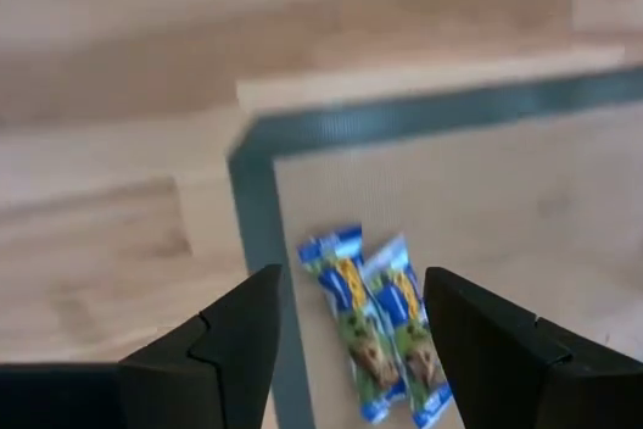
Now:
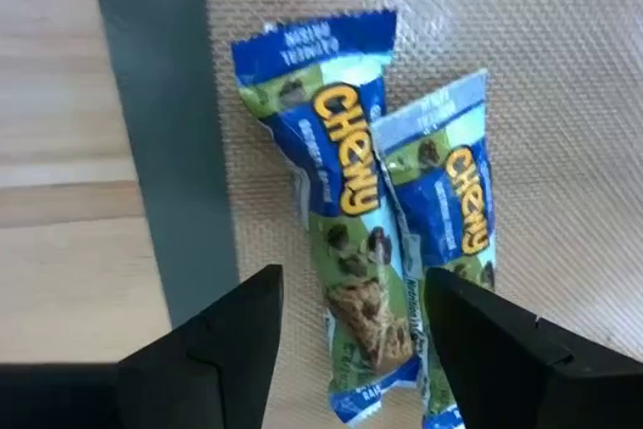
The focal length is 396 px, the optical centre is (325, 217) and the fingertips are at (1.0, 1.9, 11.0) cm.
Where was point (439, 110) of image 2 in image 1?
[385, 257]
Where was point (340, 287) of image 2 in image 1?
[355, 344]
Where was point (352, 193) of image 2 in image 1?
[356, 300]
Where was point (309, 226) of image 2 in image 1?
[338, 317]
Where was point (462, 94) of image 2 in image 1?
[394, 247]
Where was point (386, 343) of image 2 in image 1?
[383, 370]
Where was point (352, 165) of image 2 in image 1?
[354, 288]
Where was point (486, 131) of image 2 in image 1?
[409, 260]
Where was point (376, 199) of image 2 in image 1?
[366, 300]
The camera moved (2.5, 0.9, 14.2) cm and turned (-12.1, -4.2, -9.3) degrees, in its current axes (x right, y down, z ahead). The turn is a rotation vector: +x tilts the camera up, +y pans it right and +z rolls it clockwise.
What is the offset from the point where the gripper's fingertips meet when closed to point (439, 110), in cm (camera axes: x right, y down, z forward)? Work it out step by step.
In image 1: (385, 257)
Lens distortion: small
Corrected for the turn = (385, 257) rotated by (12.1, 4.2, 9.3) degrees = (414, 185)
Disparity in y = 185 - 110 = 75 px
Pixels from centre = 185 - 217 = -32 px
Depth = (focal length * move down - pixels from centre * move ahead) / disparity = (396 * 0.9 - (-32) * 14.2) / 75 = (356.4 - (-454.4)) / 75 = 810.8 / 75 = 10.8 cm
Right of the camera = (x - centre x) * depth / focal length = (439 - 325) * 10.8 / 396 = 3.1 cm
Down from the camera = (y - centre y) * depth / focal length = (110 - 217) * 10.8 / 396 = -2.9 cm
Offset = (right, down, depth) - fingertips = (3.1, -2.9, 10.8) - (1.0, 1.9, 11.0) = (2.1, -4.8, -0.2) cm
Between the fingers? no
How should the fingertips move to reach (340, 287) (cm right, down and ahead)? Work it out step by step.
In image 1: (355, 344)
Lens distortion: small, but there's too little parallax to triangulate reliably
Estimated depth: about 11.9 cm
Right of the camera = (x - centre x) * depth / focal length = (340 - 325) * 11.9 / 396 = 0.5 cm
Down from the camera = (y - centre y) * depth / focal length = (287 - 217) * 11.9 / 396 = 2.1 cm
Offset = (right, down, depth) - fingertips = (0.5, 2.1, 11.9) - (1.0, 1.9, 11.0) = (-0.5, 0.2, 0.9) cm
Between the fingers? maybe
